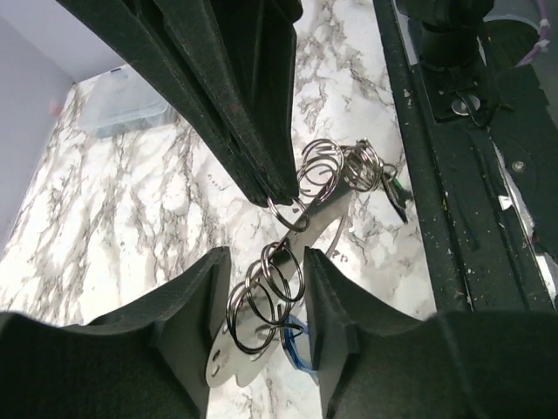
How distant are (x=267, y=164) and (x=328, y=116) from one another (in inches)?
14.98

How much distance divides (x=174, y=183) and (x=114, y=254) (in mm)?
138

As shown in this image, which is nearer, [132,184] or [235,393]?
[235,393]

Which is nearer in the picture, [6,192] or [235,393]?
[235,393]

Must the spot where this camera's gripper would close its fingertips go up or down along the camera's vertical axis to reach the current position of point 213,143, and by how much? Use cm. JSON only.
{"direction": "up", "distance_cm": 4.5}

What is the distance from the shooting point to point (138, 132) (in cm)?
62.9

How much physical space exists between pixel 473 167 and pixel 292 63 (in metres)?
0.307

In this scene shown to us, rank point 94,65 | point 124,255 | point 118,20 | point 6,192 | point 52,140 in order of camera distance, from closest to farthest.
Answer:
1. point 118,20
2. point 124,255
3. point 6,192
4. point 52,140
5. point 94,65

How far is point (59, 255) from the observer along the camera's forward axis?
0.555 meters

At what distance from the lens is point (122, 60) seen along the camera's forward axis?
788 millimetres

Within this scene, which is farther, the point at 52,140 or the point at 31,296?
the point at 52,140

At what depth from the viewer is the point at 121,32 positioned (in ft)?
0.361

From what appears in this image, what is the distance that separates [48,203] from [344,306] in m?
0.712

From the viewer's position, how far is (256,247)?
0.426 metres

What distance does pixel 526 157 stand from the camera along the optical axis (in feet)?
1.162

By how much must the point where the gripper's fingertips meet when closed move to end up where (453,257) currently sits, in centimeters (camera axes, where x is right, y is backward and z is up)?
(18.1, -19.4, -2.6)

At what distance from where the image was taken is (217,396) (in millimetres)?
361

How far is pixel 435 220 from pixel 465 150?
91mm

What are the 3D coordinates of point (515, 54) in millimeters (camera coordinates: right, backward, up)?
(288, -415, 196)

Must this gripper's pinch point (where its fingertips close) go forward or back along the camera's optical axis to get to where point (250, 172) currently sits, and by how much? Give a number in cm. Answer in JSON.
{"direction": "back", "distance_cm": 1.9}

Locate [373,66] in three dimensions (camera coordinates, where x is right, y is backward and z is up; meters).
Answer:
(0.133, -0.492, 0.213)

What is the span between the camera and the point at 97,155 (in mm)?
644

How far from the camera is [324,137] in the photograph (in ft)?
1.525

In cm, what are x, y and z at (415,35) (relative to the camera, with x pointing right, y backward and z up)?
(19.1, -48.5, 25.5)

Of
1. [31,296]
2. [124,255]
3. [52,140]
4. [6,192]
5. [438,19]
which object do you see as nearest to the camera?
[438,19]

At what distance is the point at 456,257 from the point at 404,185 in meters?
0.097

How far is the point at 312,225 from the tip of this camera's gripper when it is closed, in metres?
0.024
